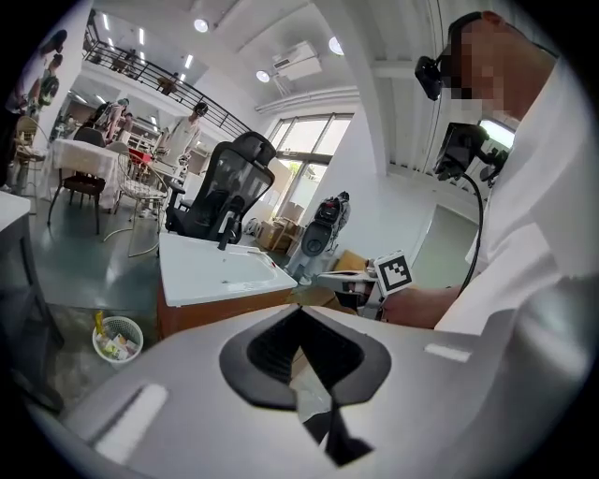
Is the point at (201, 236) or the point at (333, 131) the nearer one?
The point at (201, 236).

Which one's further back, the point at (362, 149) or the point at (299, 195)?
The point at (299, 195).

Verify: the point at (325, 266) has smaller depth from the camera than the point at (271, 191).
Yes.

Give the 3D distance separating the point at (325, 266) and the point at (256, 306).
Approx. 7.2 feet.

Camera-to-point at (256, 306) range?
Approx. 1.9 feet.

